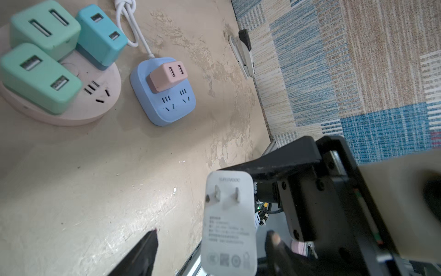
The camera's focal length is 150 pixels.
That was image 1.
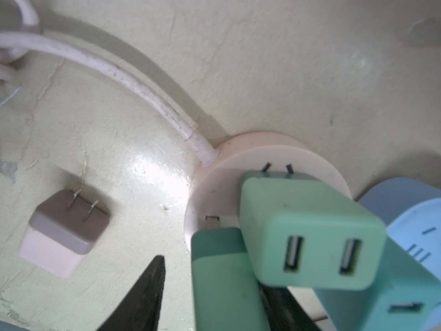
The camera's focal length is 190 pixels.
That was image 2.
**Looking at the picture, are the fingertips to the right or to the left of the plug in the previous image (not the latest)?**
Right.

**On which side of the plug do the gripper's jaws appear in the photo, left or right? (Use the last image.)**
Left.

